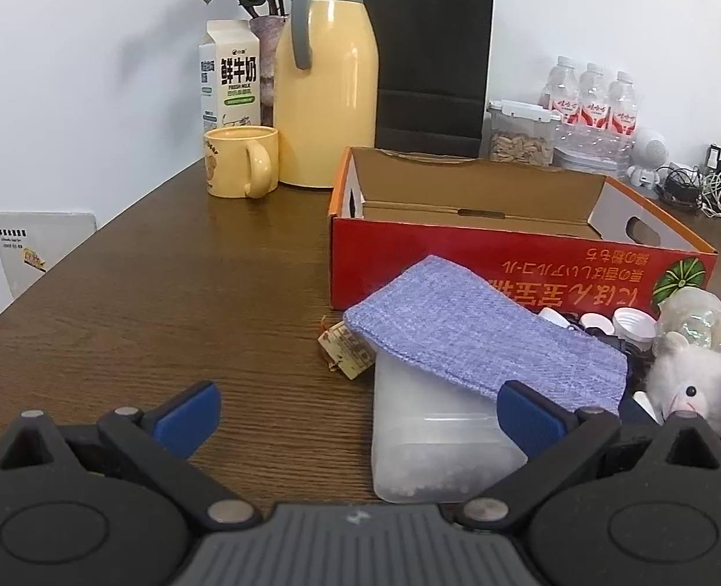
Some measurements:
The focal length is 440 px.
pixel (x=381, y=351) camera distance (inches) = 8.7
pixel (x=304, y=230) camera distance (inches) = 17.4
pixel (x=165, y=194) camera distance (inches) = 20.8
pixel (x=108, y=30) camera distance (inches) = 26.4
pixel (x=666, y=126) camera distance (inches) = 27.1
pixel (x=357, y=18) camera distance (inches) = 18.7
